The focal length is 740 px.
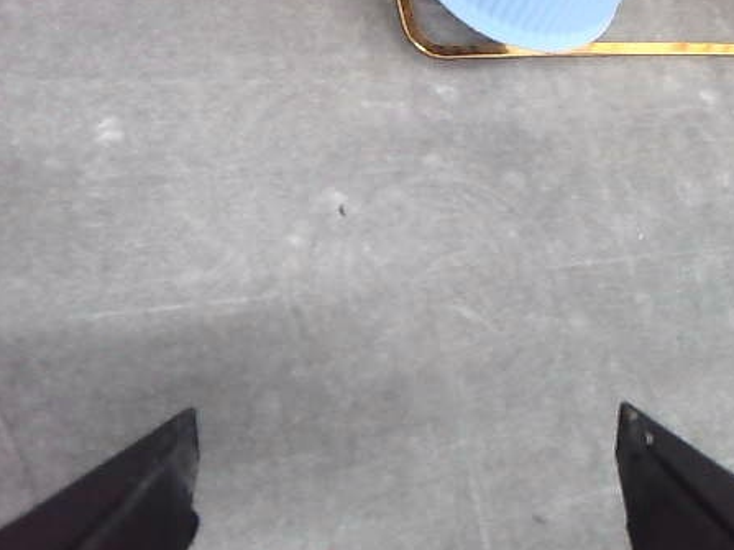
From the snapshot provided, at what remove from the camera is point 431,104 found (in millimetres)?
290

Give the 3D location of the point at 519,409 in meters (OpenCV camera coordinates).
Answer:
(0.053, 0.046, 0.256)

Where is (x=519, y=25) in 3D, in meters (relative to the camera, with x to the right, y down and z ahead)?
(0.051, -0.084, 0.246)

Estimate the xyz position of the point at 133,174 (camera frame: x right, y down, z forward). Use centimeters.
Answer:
(-7.6, -3.3, 24.9)

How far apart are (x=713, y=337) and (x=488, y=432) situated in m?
0.11

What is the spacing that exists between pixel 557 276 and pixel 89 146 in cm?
17.0

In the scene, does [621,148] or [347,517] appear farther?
[621,148]

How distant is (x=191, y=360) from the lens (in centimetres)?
23.4

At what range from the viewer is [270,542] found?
0.22 m

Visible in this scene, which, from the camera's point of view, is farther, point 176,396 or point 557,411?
point 557,411

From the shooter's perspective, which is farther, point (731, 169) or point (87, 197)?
point (731, 169)

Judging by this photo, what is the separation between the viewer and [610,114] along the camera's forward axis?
1.024 ft

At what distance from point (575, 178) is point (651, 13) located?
0.341 ft

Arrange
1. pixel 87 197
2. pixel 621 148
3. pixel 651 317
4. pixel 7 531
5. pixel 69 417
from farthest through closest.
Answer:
pixel 621 148 > pixel 651 317 > pixel 87 197 > pixel 69 417 > pixel 7 531

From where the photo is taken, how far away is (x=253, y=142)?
0.867 ft

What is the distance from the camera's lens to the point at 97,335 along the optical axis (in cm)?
22.9

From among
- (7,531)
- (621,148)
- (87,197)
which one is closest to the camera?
(7,531)

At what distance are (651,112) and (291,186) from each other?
0.543 feet

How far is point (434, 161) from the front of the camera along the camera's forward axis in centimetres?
28.1

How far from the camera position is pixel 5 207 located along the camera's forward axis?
0.23 meters

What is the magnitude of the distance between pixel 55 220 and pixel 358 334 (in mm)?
101

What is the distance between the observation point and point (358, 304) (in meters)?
0.25

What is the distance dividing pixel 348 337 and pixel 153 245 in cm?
6.9
